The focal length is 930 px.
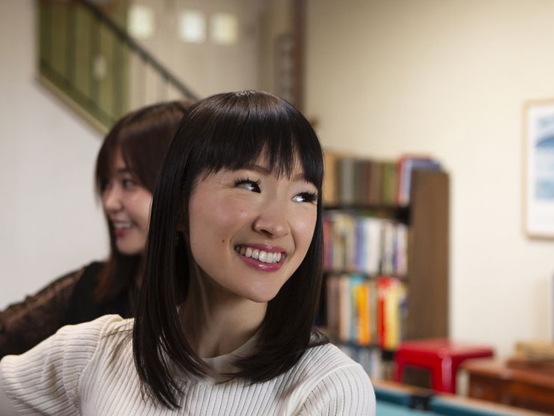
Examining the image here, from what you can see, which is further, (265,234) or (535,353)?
(535,353)

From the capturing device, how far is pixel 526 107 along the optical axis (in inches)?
184

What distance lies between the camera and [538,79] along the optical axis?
4628 mm

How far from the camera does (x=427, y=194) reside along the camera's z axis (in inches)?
194

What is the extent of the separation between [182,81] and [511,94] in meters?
2.58

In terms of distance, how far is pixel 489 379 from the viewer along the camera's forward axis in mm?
4258

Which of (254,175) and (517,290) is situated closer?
(254,175)

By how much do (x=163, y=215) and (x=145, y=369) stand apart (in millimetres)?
203

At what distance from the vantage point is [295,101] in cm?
631

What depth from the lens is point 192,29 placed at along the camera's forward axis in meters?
6.61

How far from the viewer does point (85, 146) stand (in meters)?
5.57

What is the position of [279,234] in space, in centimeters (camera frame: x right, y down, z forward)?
(0, 3, 113)

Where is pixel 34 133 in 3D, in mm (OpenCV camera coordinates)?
(-1434, -441, 5410)

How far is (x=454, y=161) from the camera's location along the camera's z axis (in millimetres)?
5081

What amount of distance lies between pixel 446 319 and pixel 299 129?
4.05 m

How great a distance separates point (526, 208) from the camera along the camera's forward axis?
15.4 feet

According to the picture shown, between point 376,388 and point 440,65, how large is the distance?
92.1 inches

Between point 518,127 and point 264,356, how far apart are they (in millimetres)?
3829

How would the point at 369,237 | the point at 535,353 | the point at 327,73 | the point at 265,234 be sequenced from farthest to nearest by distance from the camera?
the point at 327,73 → the point at 369,237 → the point at 535,353 → the point at 265,234

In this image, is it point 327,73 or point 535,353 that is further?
point 327,73

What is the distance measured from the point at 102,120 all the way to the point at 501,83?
2329mm

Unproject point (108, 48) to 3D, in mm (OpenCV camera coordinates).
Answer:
(-1154, -1093, 6299)

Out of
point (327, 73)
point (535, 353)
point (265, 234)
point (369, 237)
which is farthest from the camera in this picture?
point (327, 73)
